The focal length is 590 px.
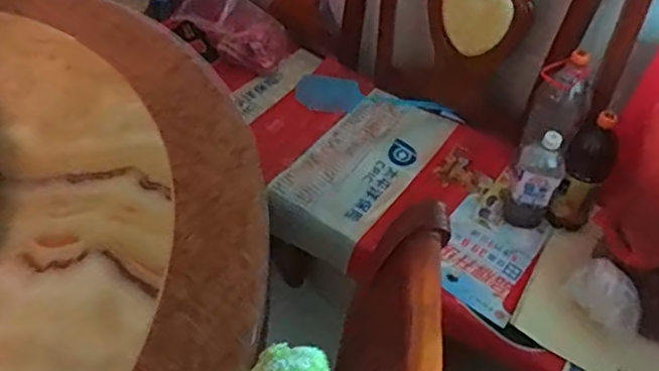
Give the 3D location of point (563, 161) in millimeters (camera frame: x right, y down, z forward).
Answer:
(447, -45, 1120)

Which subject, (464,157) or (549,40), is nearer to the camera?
(549,40)

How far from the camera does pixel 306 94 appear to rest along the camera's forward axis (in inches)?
57.38

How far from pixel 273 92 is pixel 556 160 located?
27.89 inches

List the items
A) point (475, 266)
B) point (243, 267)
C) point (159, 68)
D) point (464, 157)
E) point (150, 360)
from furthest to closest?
point (464, 157) > point (475, 266) > point (159, 68) > point (243, 267) > point (150, 360)

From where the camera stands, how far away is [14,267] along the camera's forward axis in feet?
2.497

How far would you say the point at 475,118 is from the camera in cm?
138.6

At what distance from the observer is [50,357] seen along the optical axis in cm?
68.9

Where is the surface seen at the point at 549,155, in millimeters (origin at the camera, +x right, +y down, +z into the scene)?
(421, -57, 1122)

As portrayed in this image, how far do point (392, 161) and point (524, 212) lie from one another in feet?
0.994

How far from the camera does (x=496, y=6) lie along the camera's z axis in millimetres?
1214

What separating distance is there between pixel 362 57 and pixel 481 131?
36.0 cm

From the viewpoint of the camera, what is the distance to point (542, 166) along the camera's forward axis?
44.46 inches

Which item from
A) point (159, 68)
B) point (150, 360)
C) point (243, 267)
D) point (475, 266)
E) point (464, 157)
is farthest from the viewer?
point (464, 157)

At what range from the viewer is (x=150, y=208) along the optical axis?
2.697 feet

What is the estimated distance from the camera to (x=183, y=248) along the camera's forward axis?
796 mm

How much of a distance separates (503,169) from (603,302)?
41.8 cm

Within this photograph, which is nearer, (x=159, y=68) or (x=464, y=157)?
(x=159, y=68)

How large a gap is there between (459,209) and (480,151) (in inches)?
7.05

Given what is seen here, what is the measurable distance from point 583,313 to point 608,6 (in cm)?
55.7

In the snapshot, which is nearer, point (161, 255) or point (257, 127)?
point (161, 255)

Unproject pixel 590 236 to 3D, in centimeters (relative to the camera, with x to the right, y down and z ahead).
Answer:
(51.9, 10.1, 116.4)

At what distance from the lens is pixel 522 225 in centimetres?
120.8
